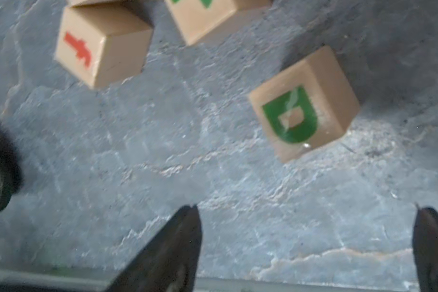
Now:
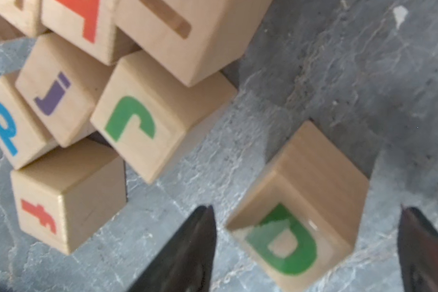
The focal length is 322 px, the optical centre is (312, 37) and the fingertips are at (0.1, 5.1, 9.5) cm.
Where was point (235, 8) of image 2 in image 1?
out of view
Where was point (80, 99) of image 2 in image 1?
out of view
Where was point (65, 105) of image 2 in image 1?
out of view
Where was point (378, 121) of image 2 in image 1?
[374, 60]
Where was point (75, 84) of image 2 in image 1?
out of view
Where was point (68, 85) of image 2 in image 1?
out of view
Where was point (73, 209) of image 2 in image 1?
[108, 54]
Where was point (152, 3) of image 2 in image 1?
out of view
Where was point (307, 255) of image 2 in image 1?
[308, 129]
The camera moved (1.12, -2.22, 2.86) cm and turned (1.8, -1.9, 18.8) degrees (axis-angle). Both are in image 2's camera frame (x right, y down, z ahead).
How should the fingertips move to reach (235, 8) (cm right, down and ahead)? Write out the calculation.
Match in image 1: out of view, so can't triangulate
Depth by eye ≈ 8.4 cm
Right of the camera = (x − centre x) × depth ÷ focal length = (235 − 312) × 8.4 ÷ 322 = -2.0 cm
Down from the camera = (y − centre y) × depth ÷ focal length = (8 − 37) × 8.4 ÷ 322 = -0.8 cm
From the fingertips = (right, down, depth) − fingertips = (-2.0, -0.8, 8.4) − (0.1, 5.1, 9.5) = (-2.1, -5.9, -1.1) cm
Between the fingers? no
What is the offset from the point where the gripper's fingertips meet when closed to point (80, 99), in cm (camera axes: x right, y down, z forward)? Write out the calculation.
Match in image 1: out of view, so can't triangulate
Depth by eye ≈ 10.7 cm
Right of the camera ≈ -7.7 cm
Down from the camera ≈ 1.9 cm
From the fingertips = (right, down, depth) − fingertips = (-7.7, 1.9, 10.7) − (0.1, 5.1, 9.5) = (-7.8, -3.2, 1.2) cm
Between the fingers? no
